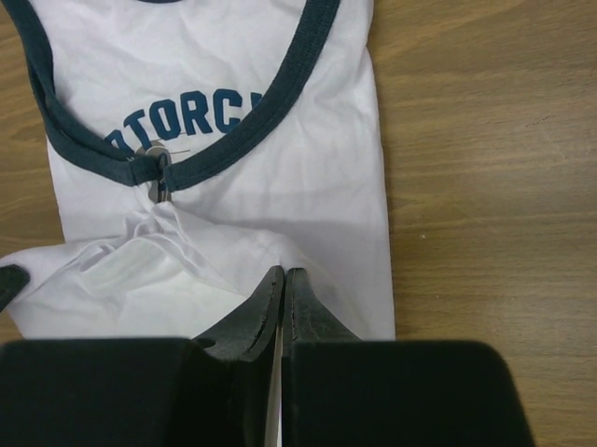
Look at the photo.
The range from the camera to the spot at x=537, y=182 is 17.7 cm.
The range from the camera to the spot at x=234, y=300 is 22.1 cm.
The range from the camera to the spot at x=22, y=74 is 28.5 cm.
